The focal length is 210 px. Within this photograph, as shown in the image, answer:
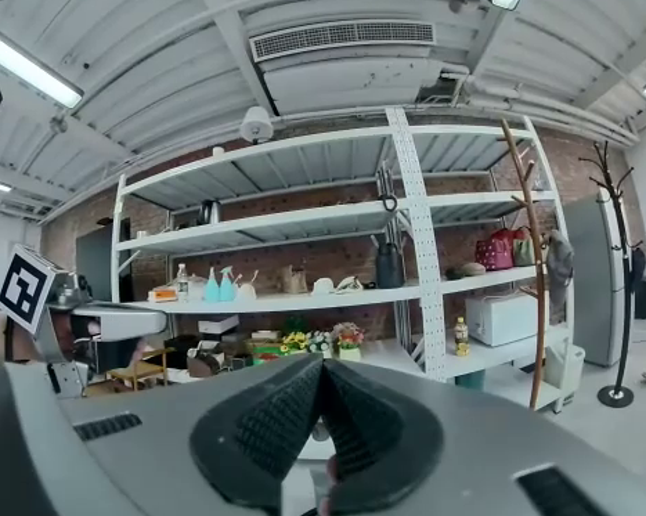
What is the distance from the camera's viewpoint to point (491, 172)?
1.42 m

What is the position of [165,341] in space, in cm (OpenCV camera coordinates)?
(-131.3, 69.1, 144.8)

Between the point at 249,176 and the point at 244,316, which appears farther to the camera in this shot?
the point at 244,316

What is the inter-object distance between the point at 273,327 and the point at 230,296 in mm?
615

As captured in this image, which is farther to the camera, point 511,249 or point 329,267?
point 329,267

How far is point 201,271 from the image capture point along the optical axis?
172.8cm

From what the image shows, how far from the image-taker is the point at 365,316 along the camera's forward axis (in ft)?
5.09

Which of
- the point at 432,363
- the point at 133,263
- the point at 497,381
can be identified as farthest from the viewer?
the point at 133,263

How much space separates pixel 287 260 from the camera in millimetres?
1647

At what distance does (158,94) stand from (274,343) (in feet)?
7.94

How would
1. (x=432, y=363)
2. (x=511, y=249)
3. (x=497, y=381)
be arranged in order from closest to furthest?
(x=432, y=363)
(x=511, y=249)
(x=497, y=381)

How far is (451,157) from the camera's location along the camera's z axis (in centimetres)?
125.8

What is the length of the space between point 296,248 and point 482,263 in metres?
1.30

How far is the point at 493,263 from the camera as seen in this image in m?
0.99

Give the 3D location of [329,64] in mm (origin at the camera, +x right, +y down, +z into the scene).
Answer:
(41, -1336, 1135)

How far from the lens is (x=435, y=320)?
0.88 meters

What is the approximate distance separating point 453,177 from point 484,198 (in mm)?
802

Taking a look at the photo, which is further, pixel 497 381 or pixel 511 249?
pixel 497 381

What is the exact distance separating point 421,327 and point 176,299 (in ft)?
5.82

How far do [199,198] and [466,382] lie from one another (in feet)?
7.86

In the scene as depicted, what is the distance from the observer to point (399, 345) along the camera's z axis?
1.30 metres

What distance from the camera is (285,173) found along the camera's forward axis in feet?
4.61

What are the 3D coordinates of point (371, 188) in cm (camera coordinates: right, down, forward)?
(38.6, -55.5, 160.3)
